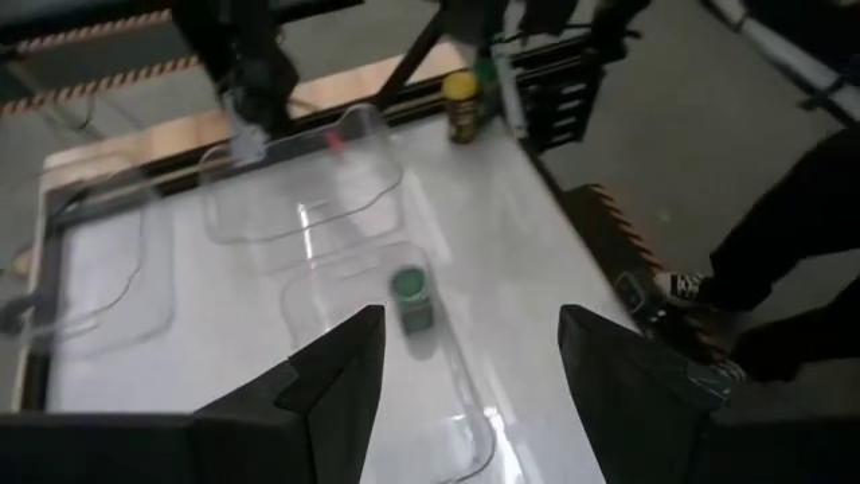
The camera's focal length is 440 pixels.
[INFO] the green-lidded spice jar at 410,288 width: 3.7cm
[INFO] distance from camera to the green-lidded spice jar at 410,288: 47.0cm
